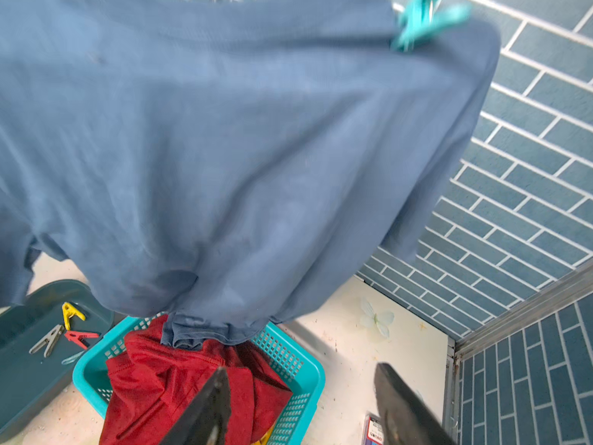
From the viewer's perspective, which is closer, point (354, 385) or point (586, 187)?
point (586, 187)

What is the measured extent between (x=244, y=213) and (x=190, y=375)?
1.003 ft

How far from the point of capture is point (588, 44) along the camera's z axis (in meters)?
0.372

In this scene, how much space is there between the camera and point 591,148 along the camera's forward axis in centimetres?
42.3

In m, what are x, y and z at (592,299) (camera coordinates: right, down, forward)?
(0.564, 0.137, 0.487)

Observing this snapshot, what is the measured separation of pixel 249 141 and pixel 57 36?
107mm

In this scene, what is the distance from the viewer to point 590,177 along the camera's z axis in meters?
0.441

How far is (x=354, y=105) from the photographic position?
0.159 meters

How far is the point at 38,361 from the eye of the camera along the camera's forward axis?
470mm

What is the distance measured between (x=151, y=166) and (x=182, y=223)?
0.057 metres

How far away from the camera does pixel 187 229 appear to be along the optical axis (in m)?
0.220

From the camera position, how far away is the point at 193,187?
192 millimetres

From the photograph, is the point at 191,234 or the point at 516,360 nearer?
the point at 191,234

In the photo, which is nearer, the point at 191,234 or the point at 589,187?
the point at 191,234

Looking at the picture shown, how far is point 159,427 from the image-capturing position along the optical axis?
0.373 m

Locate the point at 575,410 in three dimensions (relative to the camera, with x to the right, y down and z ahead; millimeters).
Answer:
(456, 286, 412)

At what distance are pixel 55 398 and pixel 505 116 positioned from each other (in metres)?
0.912

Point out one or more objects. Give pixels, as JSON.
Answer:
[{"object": "teal clothespin", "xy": [427, 19]}]
